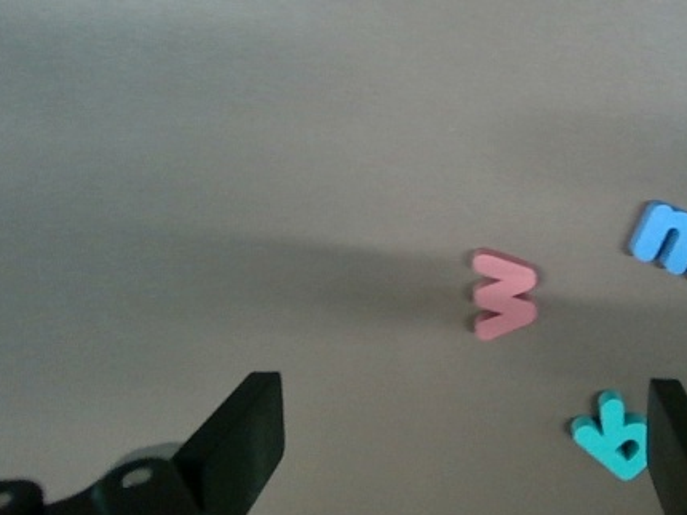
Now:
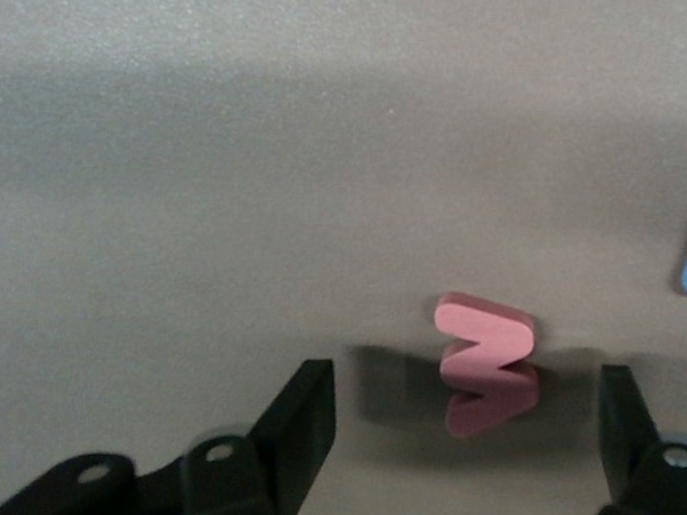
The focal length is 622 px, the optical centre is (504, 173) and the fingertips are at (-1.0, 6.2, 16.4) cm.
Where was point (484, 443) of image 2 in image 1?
[501, 342]
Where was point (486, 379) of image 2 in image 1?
[503, 303]
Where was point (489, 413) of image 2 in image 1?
[504, 324]
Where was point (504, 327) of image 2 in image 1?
[517, 270]
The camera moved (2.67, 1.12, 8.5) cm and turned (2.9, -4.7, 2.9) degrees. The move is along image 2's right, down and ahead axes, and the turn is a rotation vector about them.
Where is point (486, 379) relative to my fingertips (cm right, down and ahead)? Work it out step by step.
In image 1: (503, 303)
Lens distortion: small
Without the rotation = (503, 303) rotated by (-2.9, 4.7, -2.9) degrees = (562, 335)
Disparity in x = 562 - 486 = 76 px
Pixels from centre = 562 - 504 = 58 px
Depth = (focal length * move right - pixels from centre * move ahead) / disparity = (622 * 2.67 - 58 * 8.5) / 76 = (1660.74 - 493) / 76 = 1167.74 / 76 = 15.4 cm
Right of the camera = (x - centre x) * depth / focal length = (486 - 504) * 15.4 / 622 = -0.4 cm
Down from the camera = (y - centre y) * depth / focal length = (379 - 173) * 15.4 / 622 = 5.1 cm
Offset = (right, down, depth) - fingertips = (-0.4, 5.1, 15.4) - (-1.0, 6.2, 16.4) = (0.6, -1.1, -1.0) cm
Between the fingers? maybe
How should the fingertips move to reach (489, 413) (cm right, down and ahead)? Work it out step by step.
In image 1: (504, 324)
Lens distortion: small
Without the rotation = (504, 324) rotated by (-2.9, 4.7, -2.9) degrees = (564, 357)
Disparity in x = 564 - 489 = 75 px
Pixels from centre = 564 - 504 = 60 px
Depth = (focal length * move right - pixels from centre * move ahead) / disparity = (622 * 2.67 - 60 * 8.5) / 75 = (1660.74 - 510) / 75 = 1150.74 / 75 = 15.3 cm
Right of the camera = (x - centre x) * depth / focal length = (489 - 504) * 15.3 / 622 = -0.4 cm
Down from the camera = (y - centre y) * depth / focal length = (413 - 173) * 15.3 / 622 = 5.9 cm
Offset = (right, down, depth) - fingertips = (-0.4, 5.9, 15.3) - (-1.0, 6.2, 16.4) = (0.6, -0.3, -1.1) cm
Between the fingers? yes
